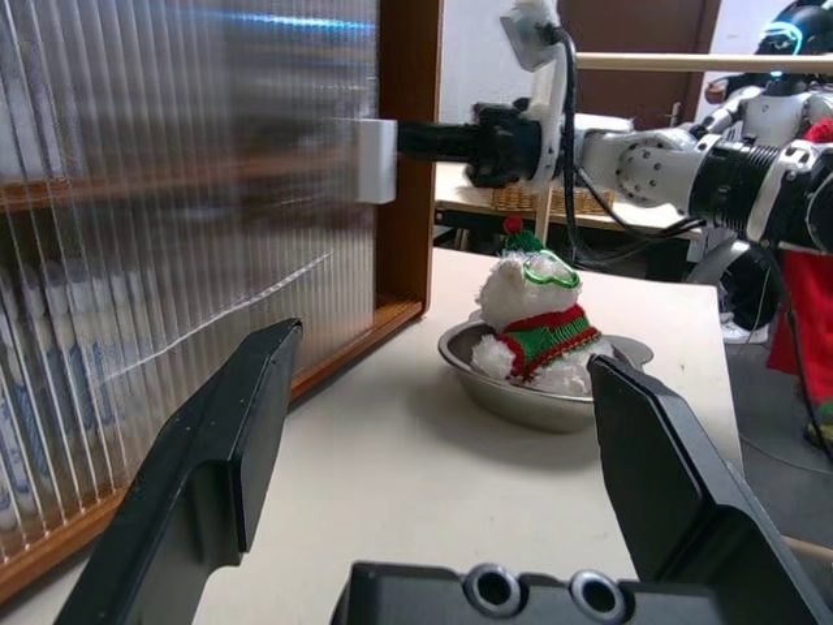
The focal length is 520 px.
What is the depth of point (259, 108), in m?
0.273
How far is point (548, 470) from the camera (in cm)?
30.9
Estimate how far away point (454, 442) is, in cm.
33.2
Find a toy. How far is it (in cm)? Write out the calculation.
Position in the image: (542, 344)
Opposite edges: (482, 289), (600, 333)
Size in the image = √((600 − 482)² + (333 − 289)²) = 126 px
Actual size ≈ 8.7 cm
Depth = focal length × actual size ÷ size in the image = 520 × 8.7 ÷ 126 = 35.9 cm
